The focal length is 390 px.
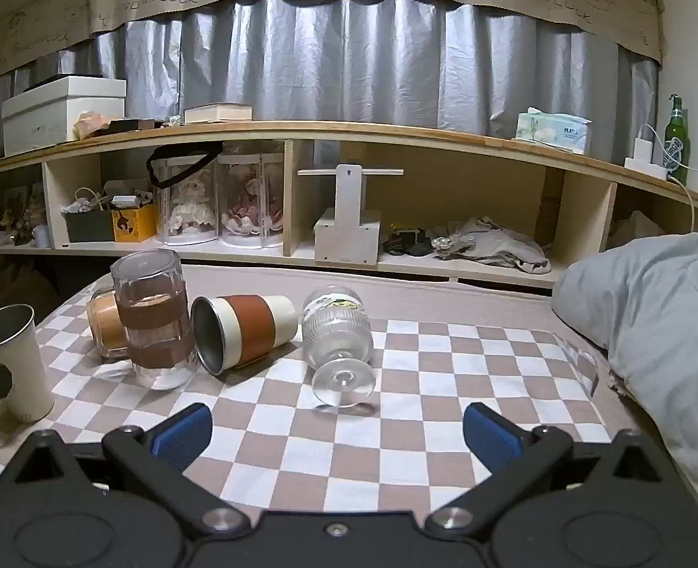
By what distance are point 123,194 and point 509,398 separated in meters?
1.04

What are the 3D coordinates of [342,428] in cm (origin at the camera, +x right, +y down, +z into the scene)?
(-0.6, 12.8, 33.2)

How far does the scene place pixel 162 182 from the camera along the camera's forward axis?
827 mm

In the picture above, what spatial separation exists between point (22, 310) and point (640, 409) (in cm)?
79.0

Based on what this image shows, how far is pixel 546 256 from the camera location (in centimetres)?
93.5

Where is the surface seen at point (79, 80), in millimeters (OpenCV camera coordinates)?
(-670, -527, 713)

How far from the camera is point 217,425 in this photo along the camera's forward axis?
324 mm

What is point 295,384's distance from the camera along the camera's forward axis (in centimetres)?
38.7

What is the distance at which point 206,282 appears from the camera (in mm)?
708

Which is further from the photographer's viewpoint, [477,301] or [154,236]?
[154,236]

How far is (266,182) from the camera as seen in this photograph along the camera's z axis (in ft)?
2.72

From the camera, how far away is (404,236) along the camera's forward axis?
87.5cm

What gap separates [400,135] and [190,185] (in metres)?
0.51

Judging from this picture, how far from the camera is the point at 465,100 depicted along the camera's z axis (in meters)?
0.94

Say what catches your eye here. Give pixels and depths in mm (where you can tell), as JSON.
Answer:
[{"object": "grey pillow", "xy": [664, 322], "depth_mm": 427}, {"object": "brown-banded cup", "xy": [243, 330], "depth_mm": 379}, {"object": "stemmed glass", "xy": [341, 343]}]

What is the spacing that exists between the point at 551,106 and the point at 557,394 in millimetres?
912

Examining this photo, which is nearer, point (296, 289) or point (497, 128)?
point (296, 289)

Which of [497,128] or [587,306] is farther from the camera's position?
[497,128]
